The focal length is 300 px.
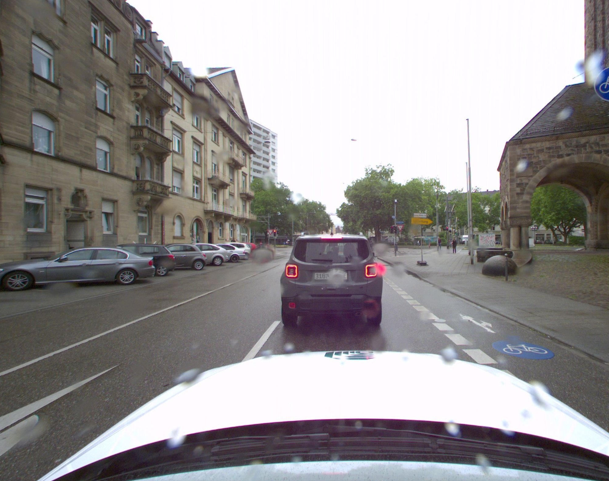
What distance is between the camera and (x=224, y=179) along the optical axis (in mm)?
35888

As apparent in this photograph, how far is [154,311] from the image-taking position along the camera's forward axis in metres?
7.42

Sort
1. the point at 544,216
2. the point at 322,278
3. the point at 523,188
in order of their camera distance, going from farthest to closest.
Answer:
the point at 544,216 > the point at 523,188 > the point at 322,278

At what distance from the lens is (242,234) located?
148ft

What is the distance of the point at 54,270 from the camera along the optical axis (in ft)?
36.9

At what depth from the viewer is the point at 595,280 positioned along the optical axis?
7.81 metres

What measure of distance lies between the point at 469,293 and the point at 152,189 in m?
21.9

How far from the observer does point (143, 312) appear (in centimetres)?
751

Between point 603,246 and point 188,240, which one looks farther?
point 188,240

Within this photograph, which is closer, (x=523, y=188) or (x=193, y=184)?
(x=523, y=188)

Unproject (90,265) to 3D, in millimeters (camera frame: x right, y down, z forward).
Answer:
(-7470, 878, 11755)

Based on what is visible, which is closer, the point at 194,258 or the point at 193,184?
the point at 194,258

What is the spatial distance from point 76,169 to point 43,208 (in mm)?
2626

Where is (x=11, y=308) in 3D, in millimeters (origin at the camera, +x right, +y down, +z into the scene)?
(-6983, 1632, 8297)

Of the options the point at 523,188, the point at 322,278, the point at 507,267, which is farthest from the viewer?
the point at 523,188

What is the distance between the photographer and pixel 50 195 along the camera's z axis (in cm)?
1658

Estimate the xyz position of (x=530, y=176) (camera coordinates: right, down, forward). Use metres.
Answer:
(12.36, -3.44, 14.58)

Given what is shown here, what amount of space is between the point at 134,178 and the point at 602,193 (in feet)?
101

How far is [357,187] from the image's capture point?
238 ft

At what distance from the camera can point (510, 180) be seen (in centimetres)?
1509

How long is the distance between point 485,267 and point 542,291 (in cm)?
372

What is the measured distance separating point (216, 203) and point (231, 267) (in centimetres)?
1463

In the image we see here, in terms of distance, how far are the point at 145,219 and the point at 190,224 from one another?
5941 mm
